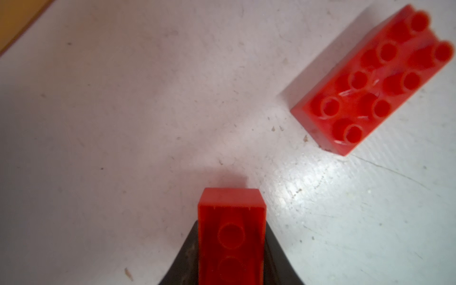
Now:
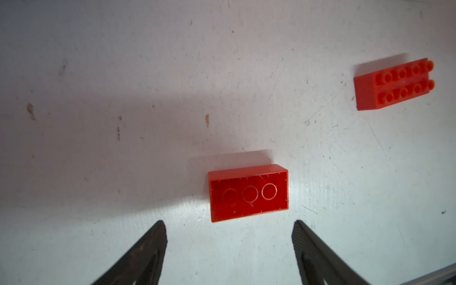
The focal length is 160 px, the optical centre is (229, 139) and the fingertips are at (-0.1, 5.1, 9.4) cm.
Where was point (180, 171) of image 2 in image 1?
out of view
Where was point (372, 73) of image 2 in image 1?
[307, 98]
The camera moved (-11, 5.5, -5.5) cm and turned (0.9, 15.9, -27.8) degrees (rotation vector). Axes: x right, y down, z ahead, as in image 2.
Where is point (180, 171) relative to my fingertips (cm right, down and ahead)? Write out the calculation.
Same point in image 1: out of view, so can't triangulate
Depth: about 13.5 cm
Right of the camera: about -4.2 cm
Down from the camera: about 2.5 cm
Offset = (right, down, depth) - fingertips = (-4.2, 2.5, 13.5) - (-0.1, 5.1, 9.4) = (-4.1, -2.6, 4.1) cm
Between the fingers? no
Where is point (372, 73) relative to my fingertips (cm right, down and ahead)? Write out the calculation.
Same point in image 1: (307, 98)
Lens distortion: small
Corrected for the turn = (307, 98) rotated by (-0.9, -15.9, 27.8) degrees = (267, 131)
Parallax in x = 267 - 372 = -105 px
Pixels from centre = 267 - 229 = 38 px
Depth = (focal length * move right - pixels from centre * move ahead) / parallax = (160 * (-11) - 38 * (-5.5)) / (-105) = (-1760 - (-209)) / (-105) = -1551 / (-105) = 14.8 cm
Right of the camera: about 13.2 cm
Down from the camera: about -5.7 cm
Offset = (right, down, depth) - fingertips = (13.2, -5.7, 14.8) - (-0.1, 5.1, 9.4) = (13.3, -10.8, 5.4) cm
Between the fingers? no
